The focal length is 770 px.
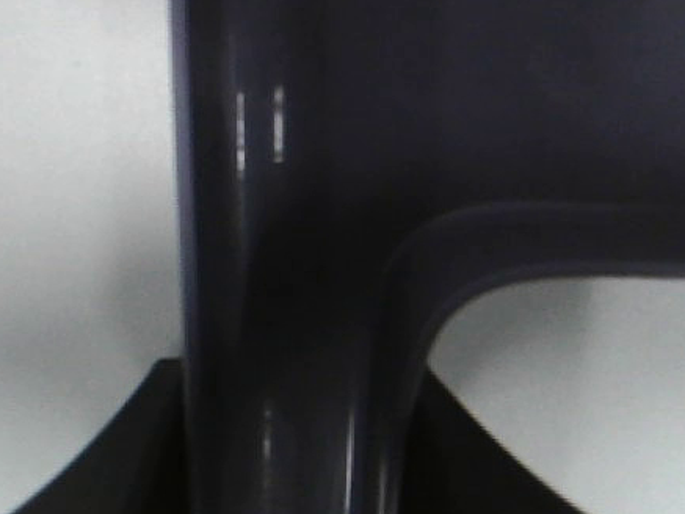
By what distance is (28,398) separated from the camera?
0.139m

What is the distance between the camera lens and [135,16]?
4.60 inches

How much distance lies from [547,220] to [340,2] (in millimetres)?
51

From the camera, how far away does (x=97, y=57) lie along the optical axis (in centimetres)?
11.8

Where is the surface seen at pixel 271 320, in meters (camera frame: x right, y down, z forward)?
(-0.012, 0.011, 0.137)

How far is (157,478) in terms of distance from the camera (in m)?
0.092

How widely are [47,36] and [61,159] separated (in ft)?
0.064

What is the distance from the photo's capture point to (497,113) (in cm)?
13.0

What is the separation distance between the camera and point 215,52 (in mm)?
123

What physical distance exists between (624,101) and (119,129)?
8.4 cm

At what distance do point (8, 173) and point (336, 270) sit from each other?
0.187 feet

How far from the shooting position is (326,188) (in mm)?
130

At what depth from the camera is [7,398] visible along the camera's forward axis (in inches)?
5.49

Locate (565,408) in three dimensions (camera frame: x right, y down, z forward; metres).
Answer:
(0.040, 0.027, 0.144)

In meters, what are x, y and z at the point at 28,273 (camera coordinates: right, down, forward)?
(-0.054, 0.003, 0.130)

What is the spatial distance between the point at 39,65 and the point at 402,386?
0.074 metres

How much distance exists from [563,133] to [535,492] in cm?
6.8

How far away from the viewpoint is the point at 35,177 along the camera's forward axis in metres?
0.124
